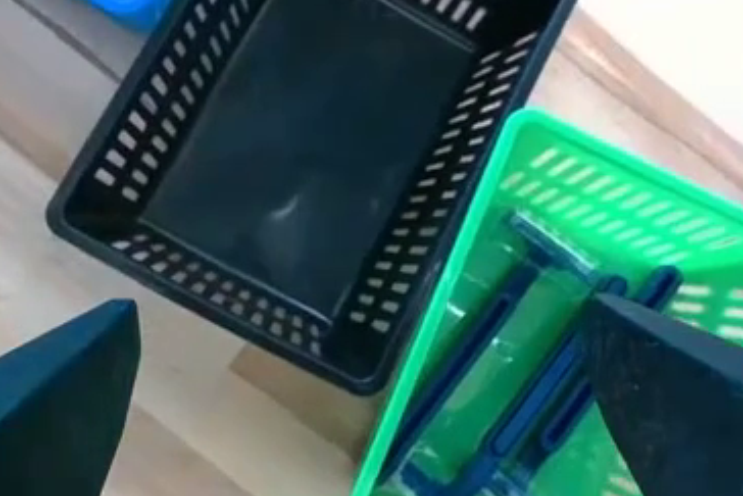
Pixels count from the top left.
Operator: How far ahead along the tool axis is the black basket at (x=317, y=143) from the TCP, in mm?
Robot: 153 millimeters
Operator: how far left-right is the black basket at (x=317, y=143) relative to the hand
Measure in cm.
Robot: left: 1.1 centimeters
